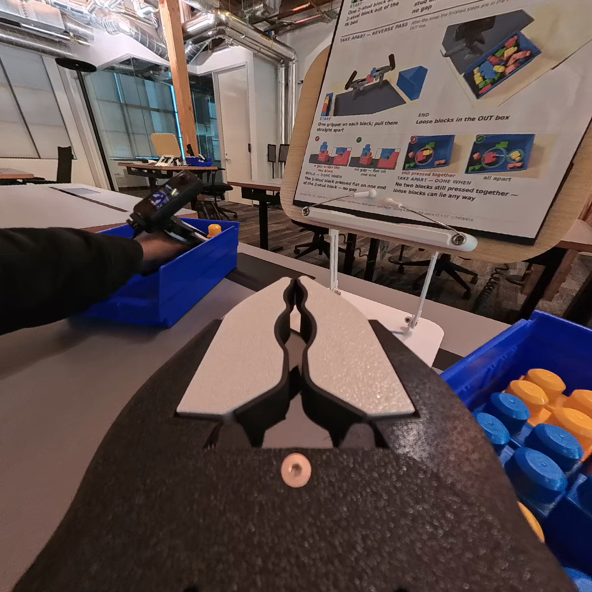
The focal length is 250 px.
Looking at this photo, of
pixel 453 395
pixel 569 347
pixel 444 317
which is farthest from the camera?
pixel 444 317

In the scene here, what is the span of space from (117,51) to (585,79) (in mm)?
6665

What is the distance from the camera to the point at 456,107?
0.835 ft

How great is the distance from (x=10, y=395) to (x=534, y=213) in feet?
1.793

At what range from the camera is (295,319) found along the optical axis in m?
0.400

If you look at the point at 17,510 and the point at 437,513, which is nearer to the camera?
the point at 437,513

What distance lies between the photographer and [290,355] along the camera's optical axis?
1.096 ft

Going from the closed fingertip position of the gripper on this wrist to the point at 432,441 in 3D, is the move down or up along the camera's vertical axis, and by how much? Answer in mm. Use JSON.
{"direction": "down", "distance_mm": 42}

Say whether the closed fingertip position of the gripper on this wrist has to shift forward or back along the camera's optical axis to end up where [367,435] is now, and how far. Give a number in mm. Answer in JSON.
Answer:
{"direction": "back", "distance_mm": 85}

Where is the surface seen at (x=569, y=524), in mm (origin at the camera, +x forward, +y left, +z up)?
(165, -181, -152)

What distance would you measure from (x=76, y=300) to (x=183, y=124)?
4737 mm

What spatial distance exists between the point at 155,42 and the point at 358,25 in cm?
594.5

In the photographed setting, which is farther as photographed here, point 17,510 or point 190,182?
point 190,182

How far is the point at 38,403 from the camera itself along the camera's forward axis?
257mm

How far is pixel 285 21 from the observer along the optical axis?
3872 millimetres

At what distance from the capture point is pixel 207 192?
12.615 ft

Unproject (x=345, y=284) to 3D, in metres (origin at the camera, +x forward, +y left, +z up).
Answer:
(0.533, -0.107, 0.024)

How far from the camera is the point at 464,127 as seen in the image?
251 mm

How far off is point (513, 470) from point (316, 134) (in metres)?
0.407

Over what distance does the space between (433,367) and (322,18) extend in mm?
5412

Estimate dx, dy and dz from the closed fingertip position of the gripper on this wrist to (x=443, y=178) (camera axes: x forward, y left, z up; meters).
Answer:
(0.118, -0.156, 0.115)

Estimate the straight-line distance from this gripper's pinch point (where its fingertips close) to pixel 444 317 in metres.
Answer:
0.388

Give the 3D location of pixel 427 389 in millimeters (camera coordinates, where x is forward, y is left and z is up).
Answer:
(70, -37, -26)

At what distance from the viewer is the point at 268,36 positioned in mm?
3724

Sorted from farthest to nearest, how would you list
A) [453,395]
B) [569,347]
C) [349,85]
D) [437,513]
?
[349,85]
[569,347]
[453,395]
[437,513]

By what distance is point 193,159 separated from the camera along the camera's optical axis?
10.343ft

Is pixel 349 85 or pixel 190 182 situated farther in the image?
pixel 190 182
